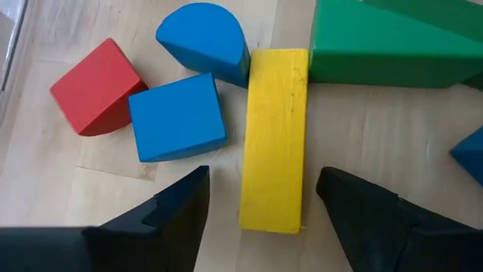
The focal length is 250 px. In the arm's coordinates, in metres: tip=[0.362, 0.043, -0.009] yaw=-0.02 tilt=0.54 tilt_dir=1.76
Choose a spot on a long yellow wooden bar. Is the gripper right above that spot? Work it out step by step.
Long yellow wooden bar: pixel (275, 140)
Spot straight below the gripper: (265, 180)
Error right in the picture ≈ 0.005 m
Error up in the picture ≈ 0.015 m
Picture right, in the arm's axes = (cos(yaw), sin(yaw)) = (cos(-0.02), sin(-0.02)) = (1.000, -0.020)
Picture up, in the arm's axes = (-sin(yaw), cos(yaw)) = (0.020, 1.000)
Move = error right * picture right + error up * picture up = 0.005 * (1.000, -0.020) + 0.015 * (0.020, 1.000) = (0.005, 0.015) m
New position = tip + move = (0.362, 0.043) + (0.005, 0.015) = (0.367, 0.058) m
Distance to move = sqrt(0.005^2 + 0.015^2) = 0.016 m
Lined up (within 0.02 m)? 0.016 < 0.02, so yes
